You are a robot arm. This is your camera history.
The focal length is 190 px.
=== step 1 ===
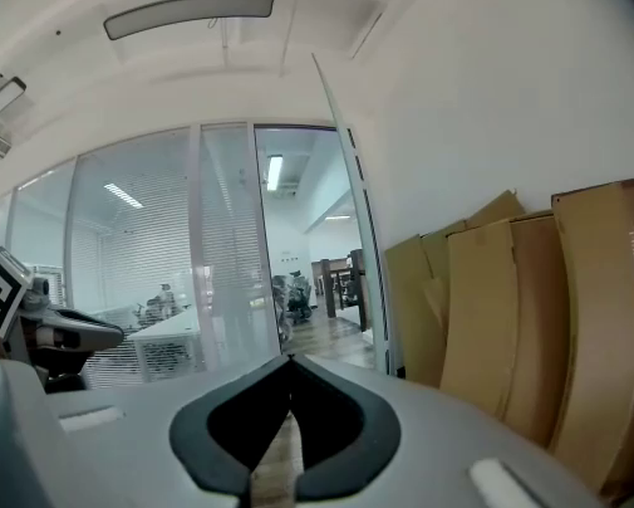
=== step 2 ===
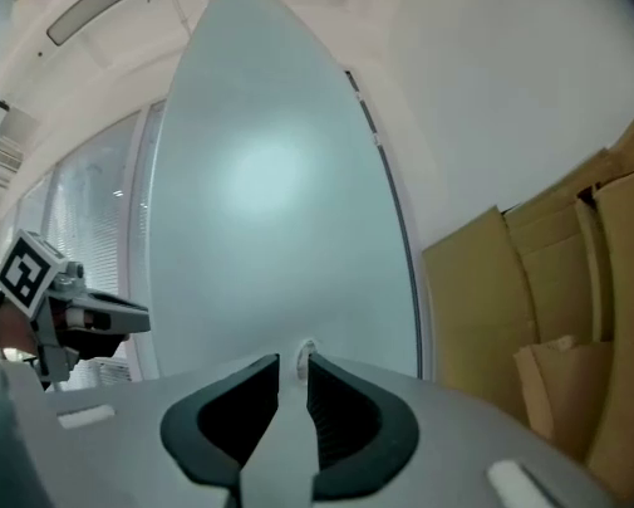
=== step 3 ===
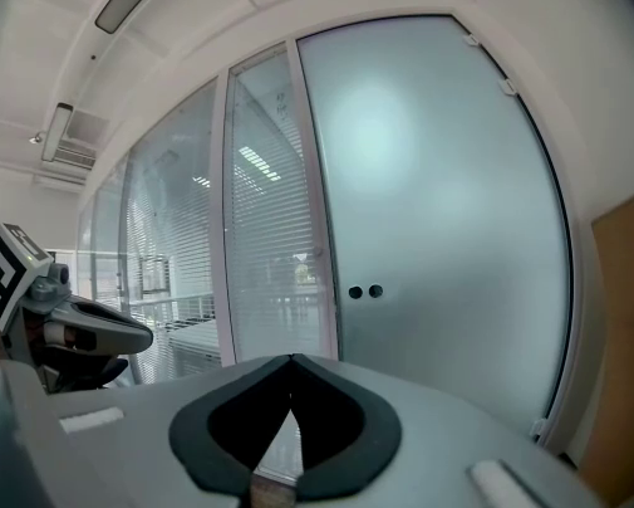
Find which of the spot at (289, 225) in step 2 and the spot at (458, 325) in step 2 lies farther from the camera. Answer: The spot at (289, 225) in step 2.
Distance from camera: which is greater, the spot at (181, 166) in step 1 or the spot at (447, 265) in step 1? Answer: The spot at (181, 166) in step 1.
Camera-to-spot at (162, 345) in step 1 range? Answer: 892 millimetres.
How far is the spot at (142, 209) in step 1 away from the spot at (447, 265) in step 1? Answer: 1860 millimetres.
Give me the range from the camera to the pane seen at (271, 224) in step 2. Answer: 749 millimetres.
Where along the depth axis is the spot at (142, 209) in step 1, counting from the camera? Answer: 941 millimetres.
